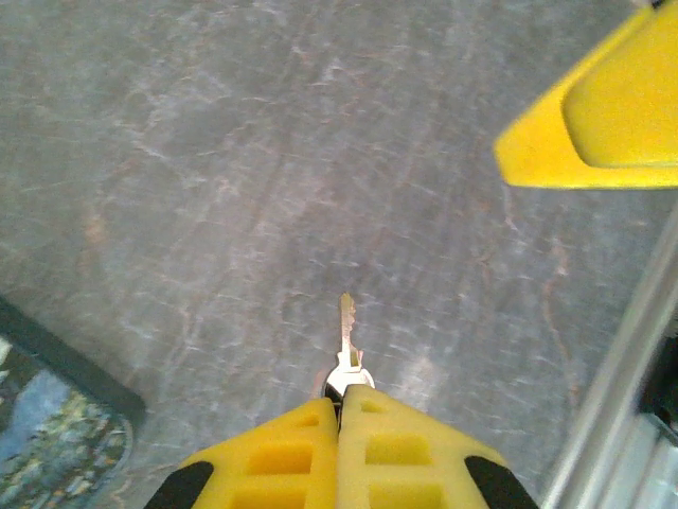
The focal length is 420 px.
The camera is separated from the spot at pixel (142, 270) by 0.255 meters.
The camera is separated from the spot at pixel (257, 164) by 0.291 meters.
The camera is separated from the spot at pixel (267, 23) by 0.316 meters.
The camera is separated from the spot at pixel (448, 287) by 0.319 meters.
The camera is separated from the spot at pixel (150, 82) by 0.279 meters.
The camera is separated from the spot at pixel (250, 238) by 0.280 meters.
